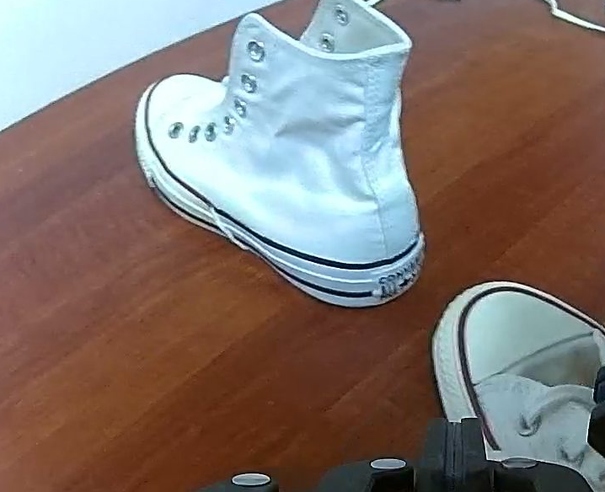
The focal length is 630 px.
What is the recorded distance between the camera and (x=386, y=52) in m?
0.249

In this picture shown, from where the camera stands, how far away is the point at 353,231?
29.2 centimetres

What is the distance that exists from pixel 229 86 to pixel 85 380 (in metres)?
0.166

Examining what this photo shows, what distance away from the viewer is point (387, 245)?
0.296 m

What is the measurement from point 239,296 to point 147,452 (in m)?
0.101

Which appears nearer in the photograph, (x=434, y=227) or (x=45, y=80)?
(x=434, y=227)

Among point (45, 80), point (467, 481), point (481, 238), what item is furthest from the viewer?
point (45, 80)

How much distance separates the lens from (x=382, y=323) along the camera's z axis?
311mm

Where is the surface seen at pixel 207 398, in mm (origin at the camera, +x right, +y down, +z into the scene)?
(-47, 71, 290)

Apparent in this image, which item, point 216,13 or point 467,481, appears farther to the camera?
point 216,13

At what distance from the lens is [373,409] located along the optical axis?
0.275 metres

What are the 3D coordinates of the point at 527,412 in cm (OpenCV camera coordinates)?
(7.7, 5.8, 20.2)

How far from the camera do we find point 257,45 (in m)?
0.286

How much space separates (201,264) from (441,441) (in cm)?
25.5

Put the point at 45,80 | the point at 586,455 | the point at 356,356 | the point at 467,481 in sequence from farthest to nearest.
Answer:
the point at 45,80, the point at 356,356, the point at 586,455, the point at 467,481

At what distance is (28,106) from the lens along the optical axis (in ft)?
1.738

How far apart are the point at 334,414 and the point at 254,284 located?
0.095 meters

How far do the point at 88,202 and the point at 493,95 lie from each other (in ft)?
1.027

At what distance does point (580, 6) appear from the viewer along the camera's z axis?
61.3 centimetres

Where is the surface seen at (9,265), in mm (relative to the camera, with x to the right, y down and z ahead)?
(-194, 10, 380)

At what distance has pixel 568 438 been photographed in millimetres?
184

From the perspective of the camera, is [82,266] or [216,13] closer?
[82,266]

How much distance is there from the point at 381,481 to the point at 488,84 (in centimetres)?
44.1
